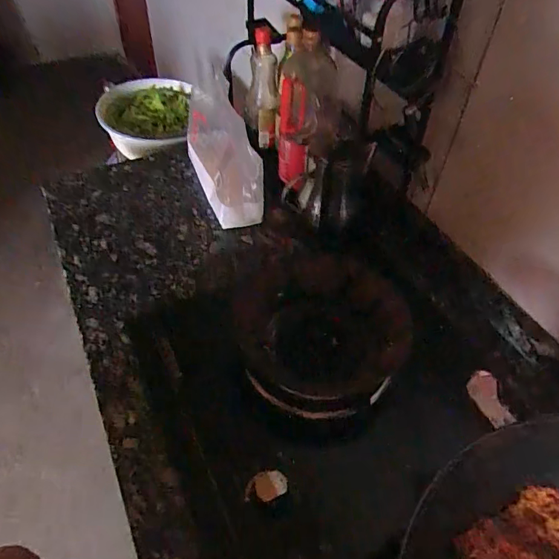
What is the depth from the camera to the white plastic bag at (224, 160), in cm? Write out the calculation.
Opposite edges: (194, 86), (256, 224)
True size parallel to the image plane ≈ 29.5 cm
Size in the image = √((256 - 194)² + (224 - 86)²) = 151 px
Focal length ≈ 460 px
Distance from the camera = focal length · true size / size in the image = 460 · 29.5 / 151 = 89.9 cm
